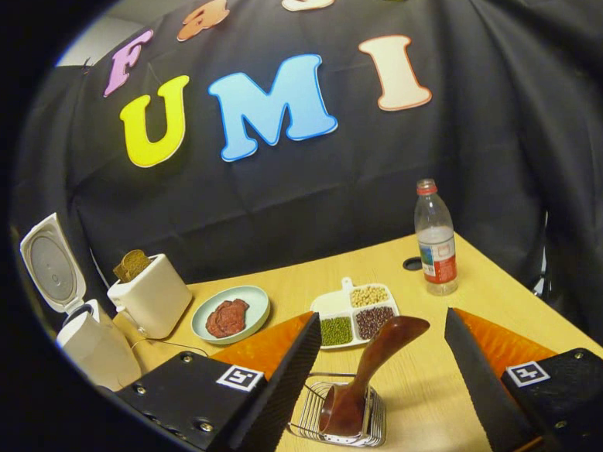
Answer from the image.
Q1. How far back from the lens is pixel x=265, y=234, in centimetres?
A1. ~77.9 cm

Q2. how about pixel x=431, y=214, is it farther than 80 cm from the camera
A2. no

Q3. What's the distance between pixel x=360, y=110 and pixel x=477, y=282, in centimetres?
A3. ~58.5 cm

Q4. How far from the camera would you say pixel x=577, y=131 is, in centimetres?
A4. ~26.6 cm

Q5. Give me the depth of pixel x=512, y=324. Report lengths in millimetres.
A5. ~233 mm

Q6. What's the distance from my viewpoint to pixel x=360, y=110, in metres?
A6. ~0.627 m

